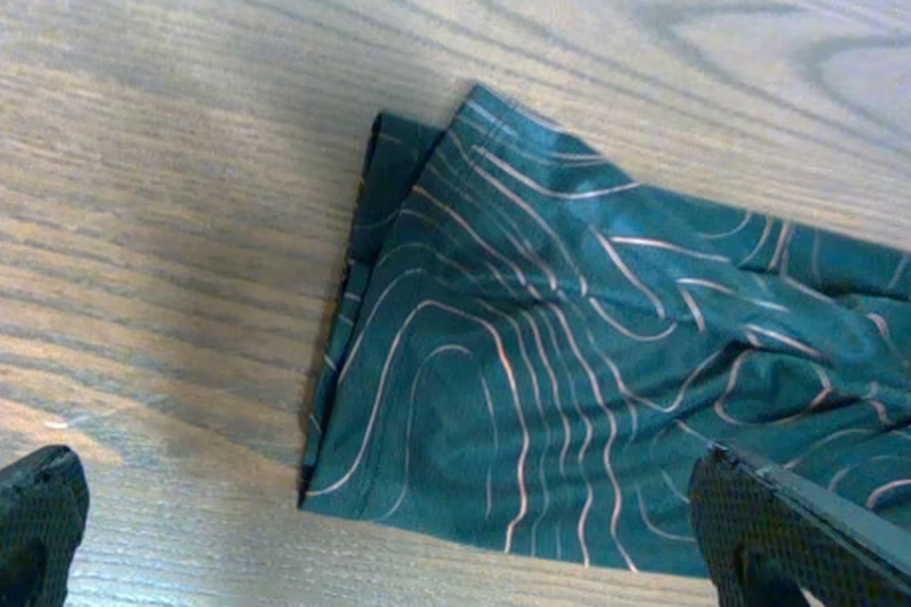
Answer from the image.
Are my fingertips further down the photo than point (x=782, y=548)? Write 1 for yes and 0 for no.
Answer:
0
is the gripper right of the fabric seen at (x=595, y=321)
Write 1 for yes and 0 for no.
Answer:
0
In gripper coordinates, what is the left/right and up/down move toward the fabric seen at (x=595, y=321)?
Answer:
right: 0.084 metres and down: 0.070 metres
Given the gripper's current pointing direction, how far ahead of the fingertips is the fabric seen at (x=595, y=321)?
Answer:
0.152 metres
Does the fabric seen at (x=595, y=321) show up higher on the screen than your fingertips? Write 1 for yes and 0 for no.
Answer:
1
